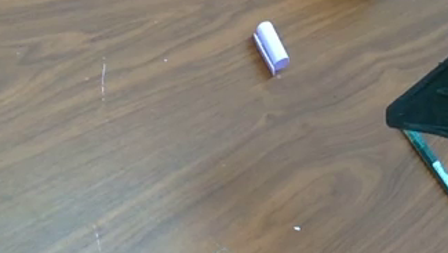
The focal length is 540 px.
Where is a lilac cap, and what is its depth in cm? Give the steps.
Location: (272, 46)
Opposite edges: (259, 25), (282, 71)
Span in pixels = sqrt((282 - 259)**2 + (71 - 25)**2) = 51 px
Real span ~ 4.4 cm
Distance from the camera = focal length * real span / span in pixels = 540 * 4.4 / 51 = 46.6 cm
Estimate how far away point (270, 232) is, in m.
0.425
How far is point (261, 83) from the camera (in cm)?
47.2
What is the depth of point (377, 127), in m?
0.499
